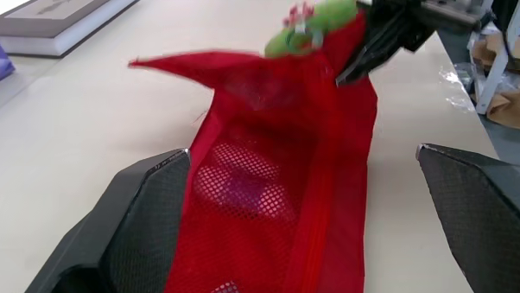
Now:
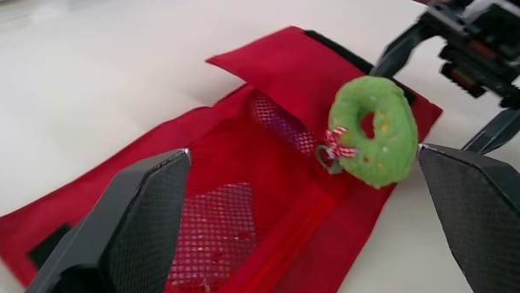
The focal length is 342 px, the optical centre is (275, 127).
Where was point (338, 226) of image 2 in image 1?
[328, 292]
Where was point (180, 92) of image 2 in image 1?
hidden
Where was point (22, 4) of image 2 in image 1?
out of view
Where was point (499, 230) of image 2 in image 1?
on the gripper
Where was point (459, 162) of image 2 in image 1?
on the gripper
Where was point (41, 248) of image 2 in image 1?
out of view
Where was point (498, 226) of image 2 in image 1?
on the gripper
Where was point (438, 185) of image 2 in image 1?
on the gripper
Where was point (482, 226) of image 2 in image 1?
on the gripper
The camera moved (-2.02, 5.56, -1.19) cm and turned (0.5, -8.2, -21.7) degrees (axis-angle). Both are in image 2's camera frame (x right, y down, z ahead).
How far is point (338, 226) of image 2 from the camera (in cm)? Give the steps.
Match in image 1: (328, 292)
Lens distortion: small
Without the rotation = (328, 292) rotated by (-0.5, 8.2, 21.7) degrees = (311, 316)
Disparity in y = 316 - 226 = 90 px
Pixels from centre = 316 - 127 = 189 px
Depth = (focal length · move down - pixels from centre · move ahead) / disparity = (342 · 5.56 - 189 · (-1.19)) / 90 = (1901.52 - (-224.91)) / 90 = 2126.43 / 90 = 23.6 cm
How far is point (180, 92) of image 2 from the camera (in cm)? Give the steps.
Match in image 1: hidden, so can't triangulate
Depth by eye ≈ 31.2 cm
